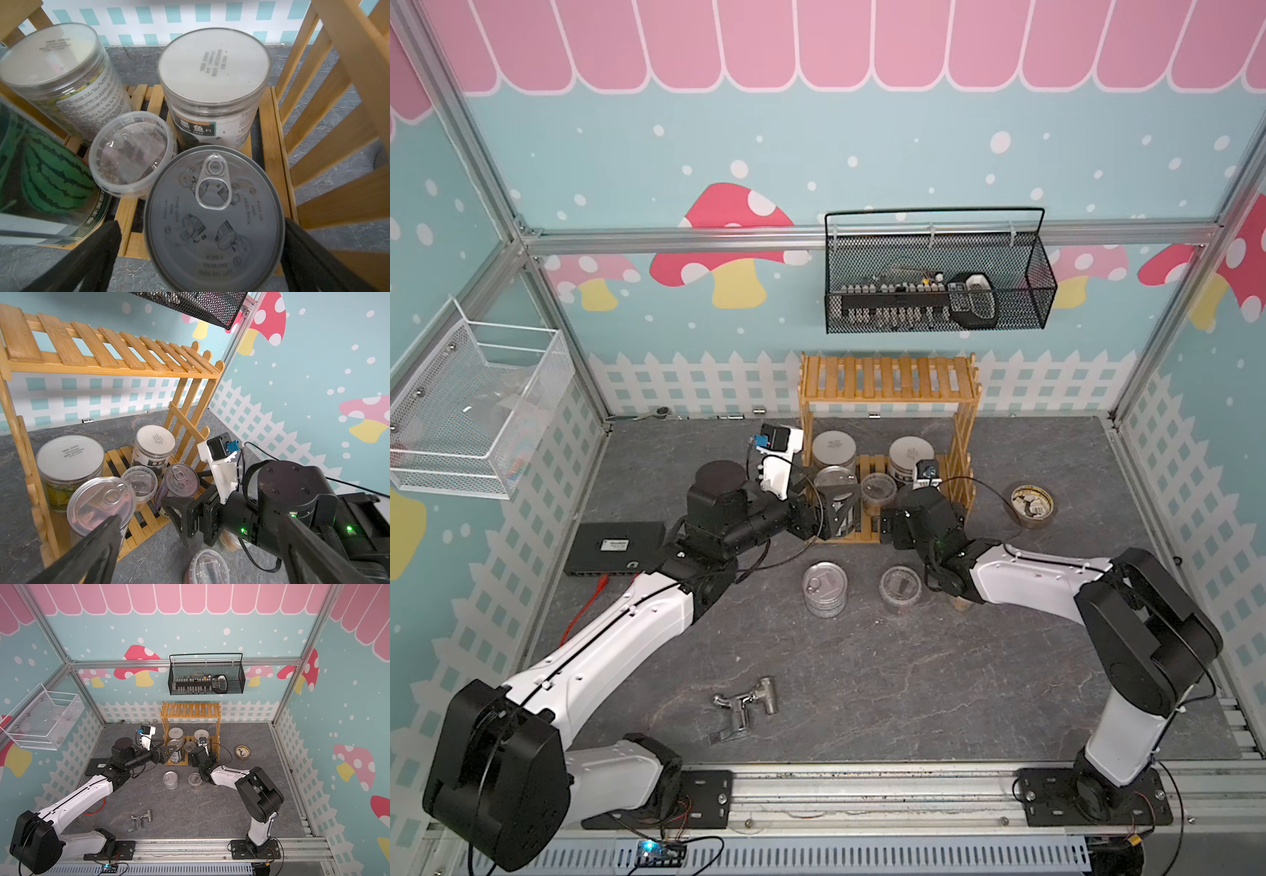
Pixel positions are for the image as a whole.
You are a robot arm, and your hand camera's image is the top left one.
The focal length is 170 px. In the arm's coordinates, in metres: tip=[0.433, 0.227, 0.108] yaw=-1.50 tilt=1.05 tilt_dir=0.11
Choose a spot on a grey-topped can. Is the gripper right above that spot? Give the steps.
Grey-topped can: at (214, 213)
Where the gripper would land: (198, 233)
Gap right in the picture ≈ 0.010 m
Gap up in the picture ≈ 0.008 m
Picture right, in the arm's axes = (cos(yaw), sin(yaw)) = (cos(-1.50), sin(-1.50)) = (0.071, -0.997)
Picture up, in the arm's axes = (-sin(yaw), cos(yaw)) = (0.997, 0.071)
Move = gap right × picture right + gap up × picture up = 0.010 × (0.071, -0.997) + 0.008 × (0.997, 0.071) = (0.009, -0.009) m
Goal = tip + move = (0.433, 0.227) + (0.009, -0.009) = (0.442, 0.218) m
Length of the move = √(0.009² + (-0.009)²) = 0.013 m
Lined up (within 0.02 m)? 0.013 < 0.02, so yes
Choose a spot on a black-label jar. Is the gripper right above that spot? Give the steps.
Black-label jar: at (214, 61)
Where the gripper would land: (198, 233)
Gap right in the picture ≈ 0.014 m
Gap up in the picture ≈ 0.106 m
Picture right, in the arm's axes = (cos(yaw), sin(yaw)) = (cos(-1.50), sin(-1.50)) = (0.071, -0.997)
Picture up, in the arm's axes = (-sin(yaw), cos(yaw)) = (0.997, 0.071)
Move = gap right × picture right + gap up × picture up = 0.014 × (0.071, -0.997) + 0.106 × (0.997, 0.071) = (0.107, -0.006) m
Goal = tip + move = (0.433, 0.227) + (0.107, -0.006) = (0.540, 0.221) m
Length of the move = √(0.107² + (-0.006)²) = 0.107 m
Lined up (within 0.02 m)? 0.107 ≥ 0.02, so no
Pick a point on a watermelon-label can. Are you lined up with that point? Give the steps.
Watermelon-label can: at (26, 170)
Where the gripper would land: (198, 233)
Gap right in the picture ≈ -0.099 m
Gap up in the picture ≈ 0.028 m
Picture right, in the arm's axes = (cos(yaw), sin(yaw)) = (cos(-1.50), sin(-1.50)) = (0.071, -0.997)
Picture up, in the arm's axes = (-sin(yaw), cos(yaw)) = (0.997, 0.071)
Move = gap right × picture right + gap up × picture up = -0.099 × (0.071, -0.997) + 0.028 × (0.997, 0.071) = (0.021, 0.101) m
Goal = tip + move = (0.433, 0.227) + (0.021, 0.101) = (0.454, 0.328) m
Length of the move = √(0.021² + 0.101²) = 0.103 m
Lined up (within 0.02 m)? 0.103 ≥ 0.02, so no
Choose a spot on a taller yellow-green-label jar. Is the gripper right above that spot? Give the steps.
Taller yellow-green-label jar: at (50, 56)
Where the gripper would land: (198, 233)
Gap right in the picture ≈ -0.129 m
Gap up in the picture ≈ 0.125 m
Picture right, in the arm's axes = (cos(yaw), sin(yaw)) = (cos(-1.50), sin(-1.50)) = (0.071, -0.997)
Picture up, in the arm's axes = (-sin(yaw), cos(yaw)) = (0.997, 0.071)
Move = gap right × picture right + gap up × picture up = -0.129 × (0.071, -0.997) + 0.125 × (0.997, 0.071) = (0.115, 0.137) m
Goal = tip + move = (0.433, 0.227) + (0.115, 0.137) = (0.548, 0.364) m
Length of the move = √(0.115² + 0.137²) = 0.179 m
Lined up (within 0.02 m)? 0.179 ≥ 0.02, so no
